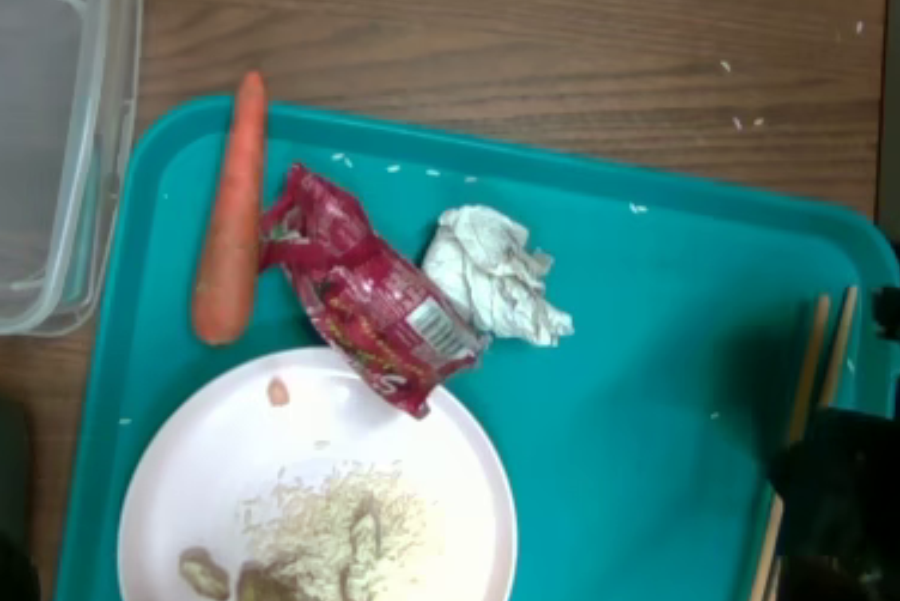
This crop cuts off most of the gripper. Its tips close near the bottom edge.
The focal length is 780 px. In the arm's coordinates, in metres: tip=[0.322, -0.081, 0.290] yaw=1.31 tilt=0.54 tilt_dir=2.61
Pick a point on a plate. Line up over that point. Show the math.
Plate: pixel (233, 444)
Where the gripper would land: (310, 404)
Gap right in the picture ≈ -0.036 m
Gap up in the picture ≈ -0.019 m
Picture right, in the arm's axes = (cos(yaw), sin(yaw)) = (cos(1.31), sin(1.31)) = (0.258, 0.966)
Picture up, in the arm's axes = (-sin(yaw), cos(yaw)) = (-0.966, 0.258)
Move = gap right × picture right + gap up × picture up = -0.036 × (0.258, 0.966) + (-0.019) × (-0.966, 0.258) = (0.009, -0.040) m
Target = tip + move = (0.322, -0.081) + (0.009, -0.040) = (0.331, -0.121) m
Length of the move = √(0.009² + (-0.040)²) = 0.041 m
Already lined up (within 0.02 m)? 0.041 ≥ 0.02, so no
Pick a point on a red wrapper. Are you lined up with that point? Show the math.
Red wrapper: pixel (384, 317)
Where the gripper would land: (310, 404)
Gap right in the picture ≈ 0.034 m
Gap up in the picture ≈ 0.042 m
Picture right, in the arm's axes = (cos(yaw), sin(yaw)) = (cos(1.31), sin(1.31)) = (0.258, 0.966)
Picture up, in the arm's axes = (-sin(yaw), cos(yaw)) = (-0.966, 0.258)
Move = gap right × picture right + gap up × picture up = 0.034 × (0.258, 0.966) + 0.042 × (-0.966, 0.258) = (-0.032, 0.044) m
Target = tip + move = (0.322, -0.081) + (-0.032, 0.044) = (0.290, -0.037) m
Length of the move = √((-0.032)² + 0.044²) = 0.054 m
Lined up (within 0.02 m)? 0.054 ≥ 0.02, so no
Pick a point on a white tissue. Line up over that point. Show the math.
White tissue: pixel (479, 264)
Where the gripper would land: (310, 404)
Gap right in the picture ≈ 0.077 m
Gap up in the picture ≈ 0.067 m
Picture right, in the arm's axes = (cos(yaw), sin(yaw)) = (cos(1.31), sin(1.31)) = (0.258, 0.966)
Picture up, in the arm's axes = (-sin(yaw), cos(yaw)) = (-0.966, 0.258)
Move = gap right × picture right + gap up × picture up = 0.077 × (0.258, 0.966) + 0.067 × (-0.966, 0.258) = (-0.045, 0.092) m
Target = tip + move = (0.322, -0.081) + (-0.045, 0.092) = (0.277, 0.011) m
Length of the move = √((-0.045)² + 0.092²) = 0.102 m
Already lined up (within 0.02 m)? 0.102 ≥ 0.02, so no
